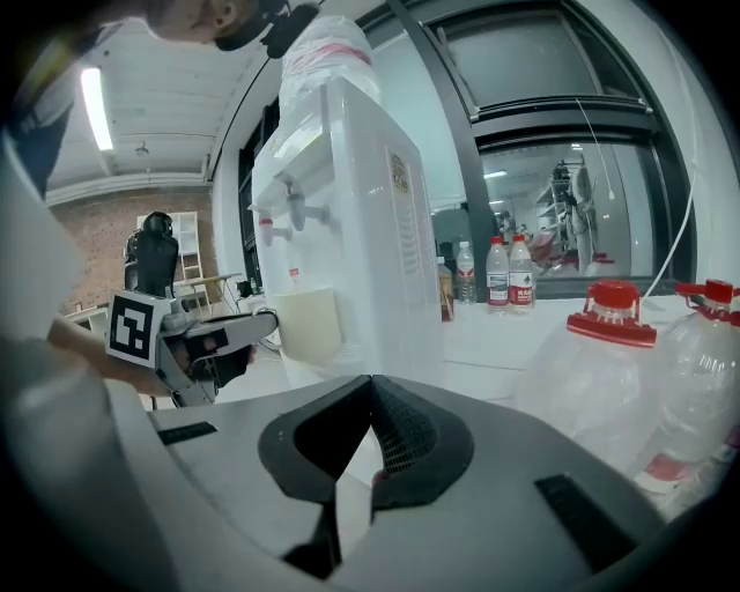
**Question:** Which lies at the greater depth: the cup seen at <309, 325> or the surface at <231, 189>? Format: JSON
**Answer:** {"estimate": "surface at <231, 189>"}

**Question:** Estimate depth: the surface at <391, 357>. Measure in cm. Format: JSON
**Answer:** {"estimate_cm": 22.1}

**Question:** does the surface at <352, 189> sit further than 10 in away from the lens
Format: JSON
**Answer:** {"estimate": false}

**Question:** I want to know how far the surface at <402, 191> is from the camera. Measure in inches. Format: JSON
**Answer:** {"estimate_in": 10.2}

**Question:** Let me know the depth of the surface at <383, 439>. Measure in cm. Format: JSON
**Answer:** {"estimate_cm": 8.6}

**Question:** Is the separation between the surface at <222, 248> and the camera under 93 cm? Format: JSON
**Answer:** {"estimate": false}

